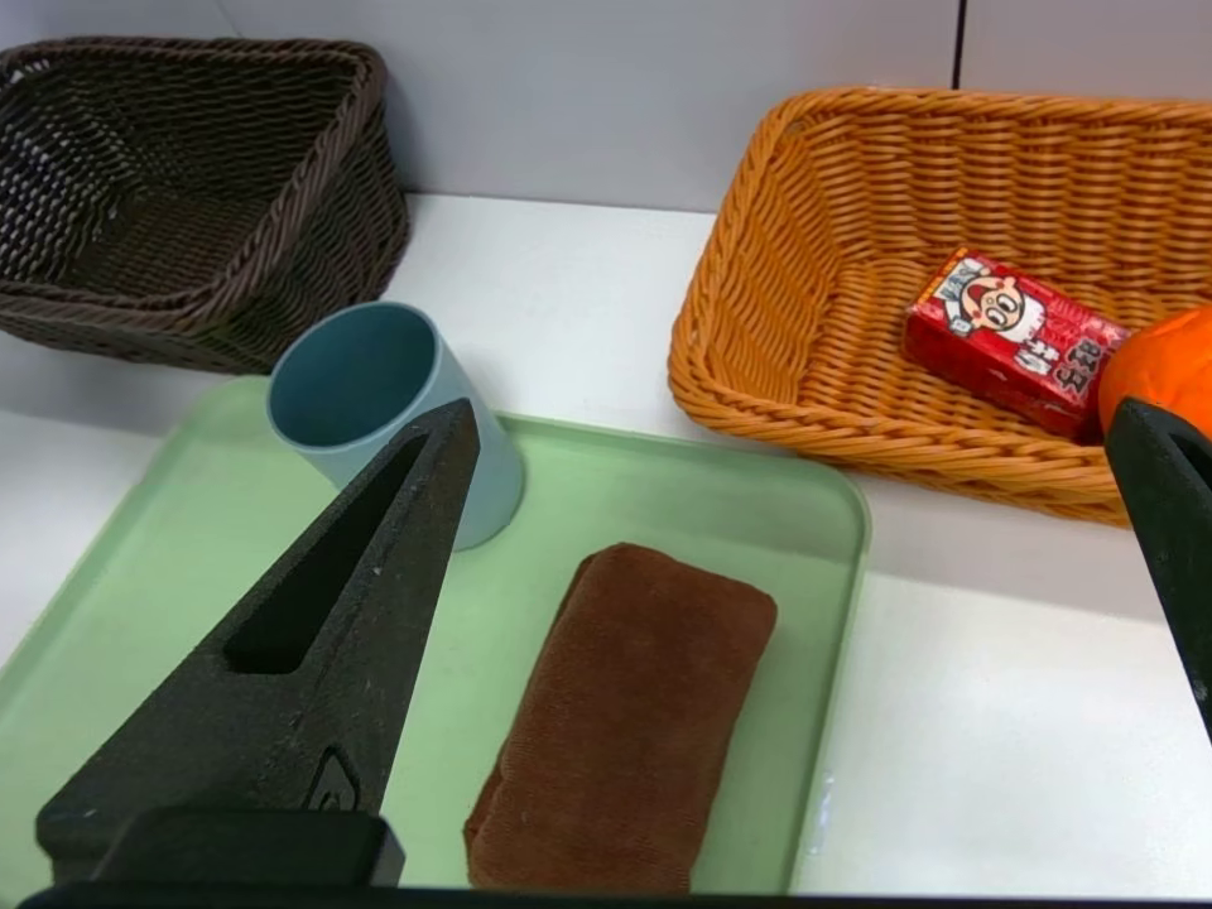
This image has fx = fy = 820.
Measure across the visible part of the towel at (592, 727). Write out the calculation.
Actual size ≈ 7.5 cm
Opposite edges: (521, 704), (721, 769)
Size in the image = √((721 − 521)² + (769 − 704)²) = 210 px
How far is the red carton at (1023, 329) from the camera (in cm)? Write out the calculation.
Actual size ≈ 5.8 cm
Opposite edges: (989, 401), (1045, 285)
Size in the image = √((1045 − 989)² + (401 − 285)²) = 129 px
Distance = focal length × actual size / size in the image = 820 × 5.8 / 129 = 36.9 cm
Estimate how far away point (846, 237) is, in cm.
42.7
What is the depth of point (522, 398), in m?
0.438
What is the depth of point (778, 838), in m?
0.304
